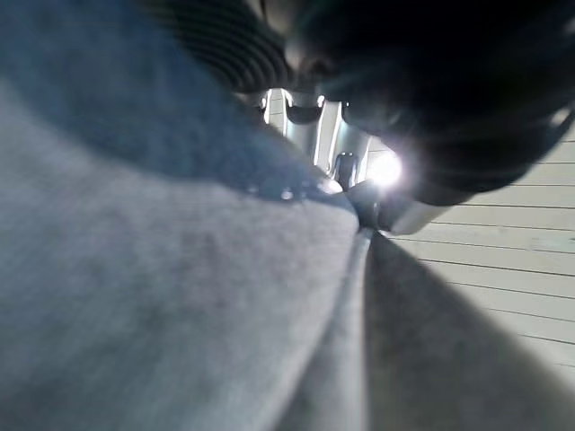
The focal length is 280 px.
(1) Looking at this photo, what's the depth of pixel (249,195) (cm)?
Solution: ~8.1 centimeters.
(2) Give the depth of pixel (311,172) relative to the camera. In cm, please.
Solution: ~9.3 centimeters.
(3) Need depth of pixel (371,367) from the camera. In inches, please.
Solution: ~2.5 inches.
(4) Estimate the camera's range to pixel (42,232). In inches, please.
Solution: ~1.9 inches.
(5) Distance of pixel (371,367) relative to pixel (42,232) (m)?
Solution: ~0.068 meters.
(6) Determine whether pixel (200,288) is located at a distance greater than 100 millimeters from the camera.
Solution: Nope.
